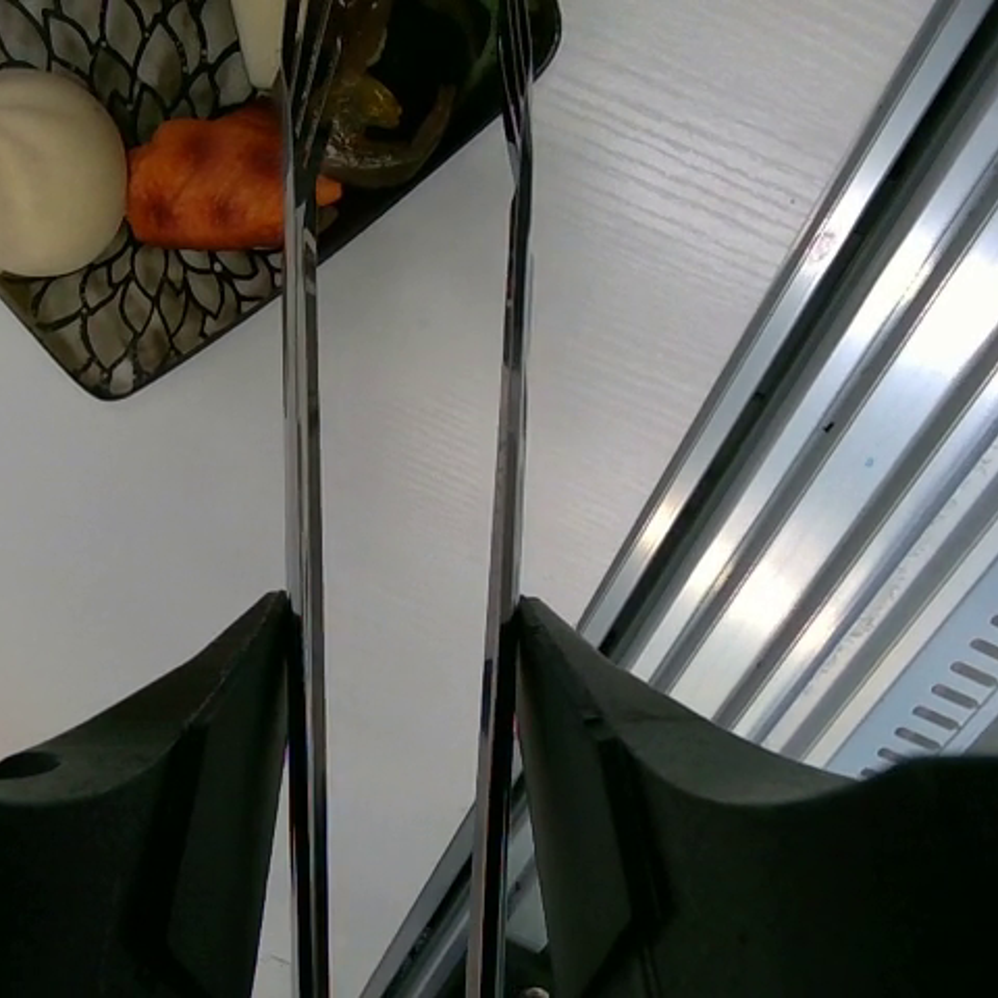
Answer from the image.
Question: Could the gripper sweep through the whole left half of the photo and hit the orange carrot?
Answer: yes

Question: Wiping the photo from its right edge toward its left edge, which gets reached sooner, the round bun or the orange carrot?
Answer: the orange carrot

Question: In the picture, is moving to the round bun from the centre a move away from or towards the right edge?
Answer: away from

